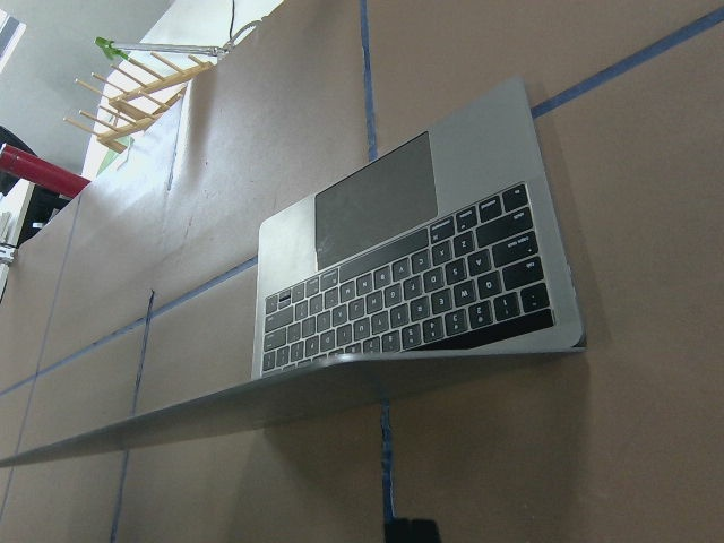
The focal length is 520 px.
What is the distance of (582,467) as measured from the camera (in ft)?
0.922

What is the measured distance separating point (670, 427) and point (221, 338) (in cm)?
42.9

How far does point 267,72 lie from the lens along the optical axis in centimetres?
69.5

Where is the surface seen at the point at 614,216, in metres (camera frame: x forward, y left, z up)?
(0.314, -0.151, 0.032)

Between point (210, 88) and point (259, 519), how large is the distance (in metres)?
0.636

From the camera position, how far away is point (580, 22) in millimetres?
378

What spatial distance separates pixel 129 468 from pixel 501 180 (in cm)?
52.5

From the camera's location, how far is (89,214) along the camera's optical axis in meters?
1.021

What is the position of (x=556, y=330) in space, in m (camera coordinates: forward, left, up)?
(0.306, -0.113, -0.036)

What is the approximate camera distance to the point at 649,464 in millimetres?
261

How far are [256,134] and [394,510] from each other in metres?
0.481

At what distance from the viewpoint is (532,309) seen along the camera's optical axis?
12.64 inches

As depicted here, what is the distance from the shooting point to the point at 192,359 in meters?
0.588

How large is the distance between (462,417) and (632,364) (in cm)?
10.9

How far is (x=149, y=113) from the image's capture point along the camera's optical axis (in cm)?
117.5

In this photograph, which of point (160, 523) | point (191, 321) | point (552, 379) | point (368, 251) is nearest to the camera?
point (552, 379)

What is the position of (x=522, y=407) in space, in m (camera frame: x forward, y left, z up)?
(0.314, -0.095, -0.083)

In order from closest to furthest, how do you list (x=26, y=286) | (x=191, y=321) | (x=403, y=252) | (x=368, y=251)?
(x=403, y=252) → (x=368, y=251) → (x=191, y=321) → (x=26, y=286)

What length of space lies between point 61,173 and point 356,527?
4.547 feet

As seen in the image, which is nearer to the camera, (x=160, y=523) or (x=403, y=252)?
(x=403, y=252)

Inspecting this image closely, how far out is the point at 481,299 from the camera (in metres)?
0.348

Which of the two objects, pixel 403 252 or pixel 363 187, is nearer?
pixel 403 252

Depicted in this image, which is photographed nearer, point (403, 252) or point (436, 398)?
point (436, 398)
